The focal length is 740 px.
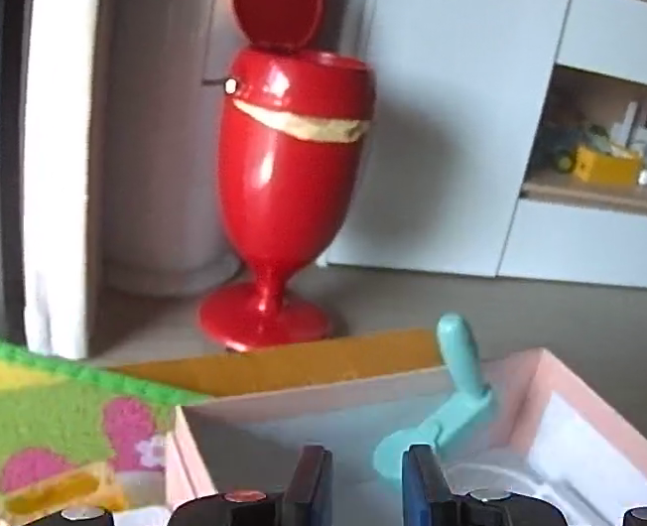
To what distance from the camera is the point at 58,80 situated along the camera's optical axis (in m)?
1.03

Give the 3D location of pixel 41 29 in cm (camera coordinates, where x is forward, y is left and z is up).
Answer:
(99.3, 41.4, 34.1)

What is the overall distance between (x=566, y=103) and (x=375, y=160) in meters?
0.64

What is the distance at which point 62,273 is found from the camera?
118.3 centimetres

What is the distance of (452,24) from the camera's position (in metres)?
1.52

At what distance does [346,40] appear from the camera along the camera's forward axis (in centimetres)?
157.7

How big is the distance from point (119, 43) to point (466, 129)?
79.6 centimetres

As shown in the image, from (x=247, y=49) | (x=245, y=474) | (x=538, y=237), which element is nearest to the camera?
(x=245, y=474)

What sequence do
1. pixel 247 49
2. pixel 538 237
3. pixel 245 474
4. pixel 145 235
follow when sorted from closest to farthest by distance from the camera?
pixel 245 474 → pixel 247 49 → pixel 145 235 → pixel 538 237

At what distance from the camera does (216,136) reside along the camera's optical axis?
1346mm

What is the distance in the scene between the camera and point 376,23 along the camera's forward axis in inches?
59.42

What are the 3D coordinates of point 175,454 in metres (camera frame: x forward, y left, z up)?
(0.288, 0.060, -0.076)

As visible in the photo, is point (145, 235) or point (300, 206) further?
point (145, 235)

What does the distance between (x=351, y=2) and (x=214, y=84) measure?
0.44 metres

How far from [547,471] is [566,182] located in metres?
1.55

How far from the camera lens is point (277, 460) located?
31.6 centimetres

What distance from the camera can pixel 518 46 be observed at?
1560 millimetres

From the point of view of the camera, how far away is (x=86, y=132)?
1.08m

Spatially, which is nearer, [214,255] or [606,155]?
[214,255]

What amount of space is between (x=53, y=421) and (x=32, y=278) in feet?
2.95

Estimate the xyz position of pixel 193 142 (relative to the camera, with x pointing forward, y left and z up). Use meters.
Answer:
(1.347, 0.241, 0.222)

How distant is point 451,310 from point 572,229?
0.41 metres
